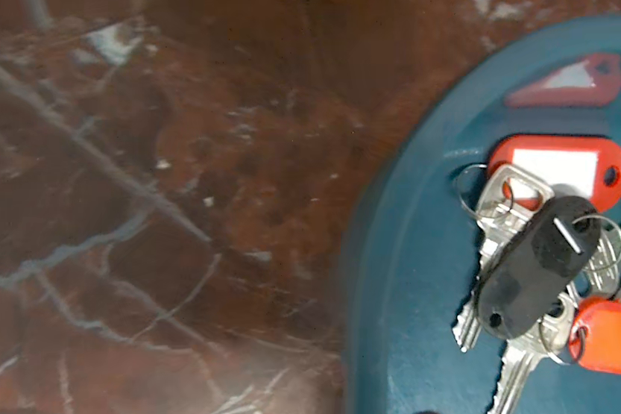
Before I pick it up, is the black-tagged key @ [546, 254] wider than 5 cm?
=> no
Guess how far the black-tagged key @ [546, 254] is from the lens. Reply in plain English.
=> The distance between the lens and the black-tagged key @ [546, 254] is 15.4 cm.
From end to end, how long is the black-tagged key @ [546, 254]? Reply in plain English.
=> Measured along its longest side, the black-tagged key @ [546, 254] is about 4.9 cm.
